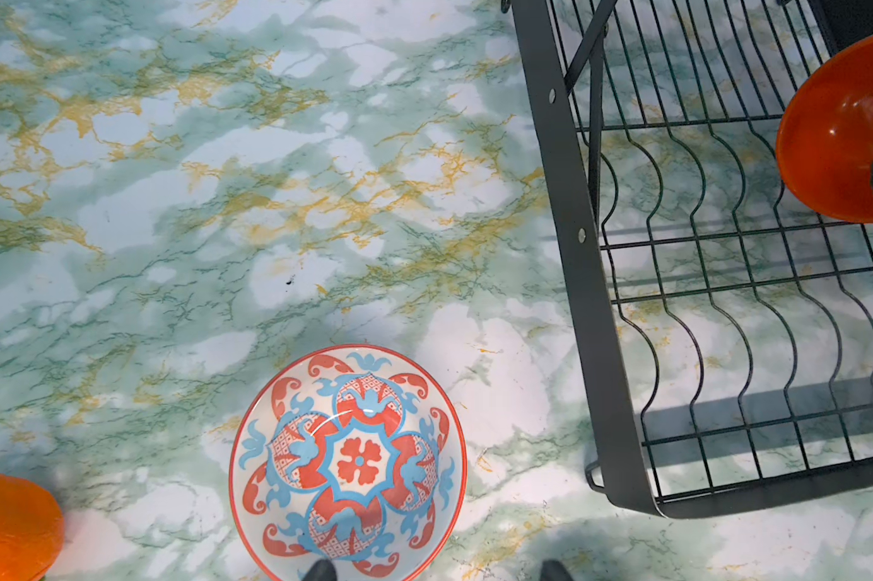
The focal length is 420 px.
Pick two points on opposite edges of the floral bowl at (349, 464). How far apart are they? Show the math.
Physical size ≈ 12.3 cm
Edges: (235, 443), (461, 500)
Size in the image = √((461 - 235)² + (500 - 443)²) = 233 px
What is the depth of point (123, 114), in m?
0.310
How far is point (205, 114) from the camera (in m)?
0.317
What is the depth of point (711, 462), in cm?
30.0
